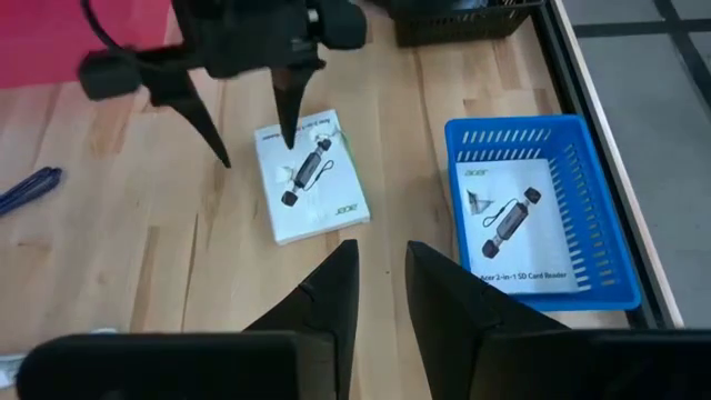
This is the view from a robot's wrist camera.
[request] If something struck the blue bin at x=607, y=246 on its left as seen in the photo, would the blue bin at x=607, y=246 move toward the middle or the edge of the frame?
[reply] The edge
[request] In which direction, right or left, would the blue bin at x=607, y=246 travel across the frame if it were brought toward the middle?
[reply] Left
